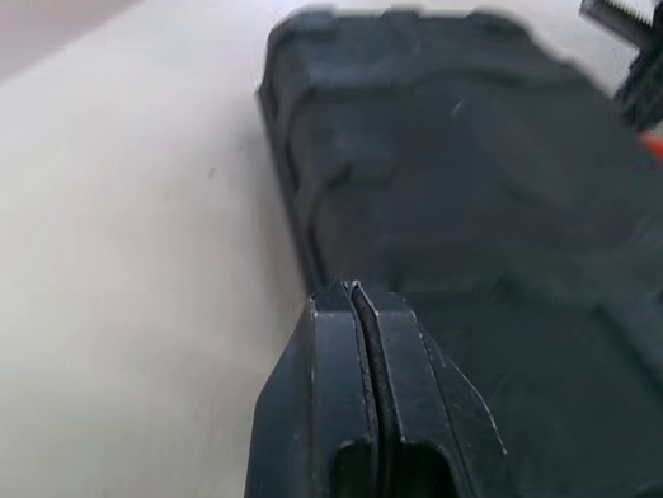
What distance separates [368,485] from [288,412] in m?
0.013

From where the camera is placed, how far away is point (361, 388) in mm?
63

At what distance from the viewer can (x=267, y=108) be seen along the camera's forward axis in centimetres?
22.8

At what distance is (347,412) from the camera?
5.9 cm

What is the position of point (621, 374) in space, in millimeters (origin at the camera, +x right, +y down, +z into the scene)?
(71, 31, 123)

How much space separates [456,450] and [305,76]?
6.80 inches

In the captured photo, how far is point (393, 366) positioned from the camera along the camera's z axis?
2.61 inches

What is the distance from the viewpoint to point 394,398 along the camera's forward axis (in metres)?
0.062

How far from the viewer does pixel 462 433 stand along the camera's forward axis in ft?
0.197

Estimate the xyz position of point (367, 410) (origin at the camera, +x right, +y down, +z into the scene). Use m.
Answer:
(0.004, 0.020, 0.060)

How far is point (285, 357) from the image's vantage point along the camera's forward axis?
7.0 centimetres

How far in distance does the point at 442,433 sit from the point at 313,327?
0.023 m

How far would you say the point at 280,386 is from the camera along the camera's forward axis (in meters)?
0.065

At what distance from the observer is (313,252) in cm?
16.6

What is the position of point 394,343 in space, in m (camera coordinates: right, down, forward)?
(0.009, 0.013, 0.070)
